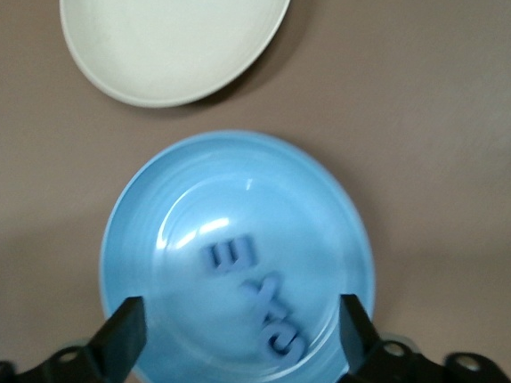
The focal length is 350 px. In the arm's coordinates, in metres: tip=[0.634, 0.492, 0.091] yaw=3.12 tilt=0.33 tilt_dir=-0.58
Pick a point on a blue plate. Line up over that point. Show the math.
Blue plate: pixel (239, 241)
Spot straight below the gripper: (283, 266)
Error right in the picture ≈ -0.032 m
Error up in the picture ≈ 0.017 m
Picture right, in the arm's axes = (cos(yaw), sin(yaw)) = (cos(3.12), sin(3.12)) = (-1.000, 0.022)
Picture up, in the arm's axes = (-sin(yaw), cos(yaw)) = (-0.022, -1.000)
Move = error right × picture right + error up × picture up = -0.032 × (-1.000, 0.022) + 0.017 × (-0.022, -1.000) = (0.032, -0.018) m
New position = tip + move = (0.634, 0.492) + (0.032, -0.018) = (0.666, 0.474) m
Distance to move = √(0.032² + (-0.018)²) = 0.037 m
Lined up before moving (within 0.02 m)? 0.037 ≥ 0.02, so no
